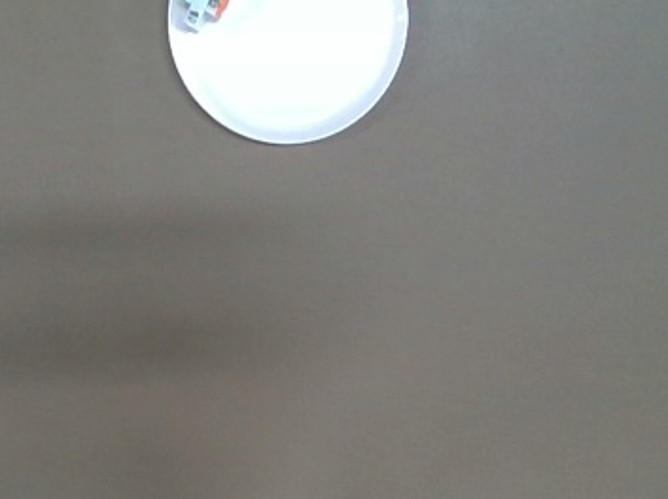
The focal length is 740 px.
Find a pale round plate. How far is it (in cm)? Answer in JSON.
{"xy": [303, 51], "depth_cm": 57.7}
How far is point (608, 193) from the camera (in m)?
0.599
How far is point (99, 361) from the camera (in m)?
0.643
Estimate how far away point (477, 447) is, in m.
0.653
